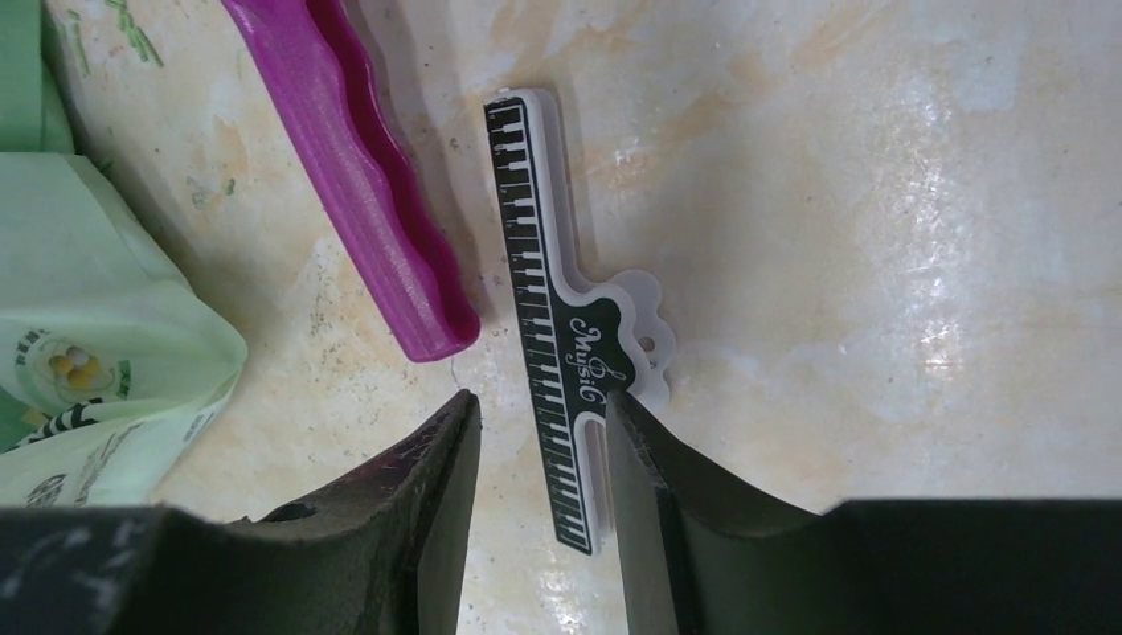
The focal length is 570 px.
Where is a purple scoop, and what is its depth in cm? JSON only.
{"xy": [302, 40], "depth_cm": 13.8}
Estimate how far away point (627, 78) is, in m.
0.149
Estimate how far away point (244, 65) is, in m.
0.185
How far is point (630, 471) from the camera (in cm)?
10.0
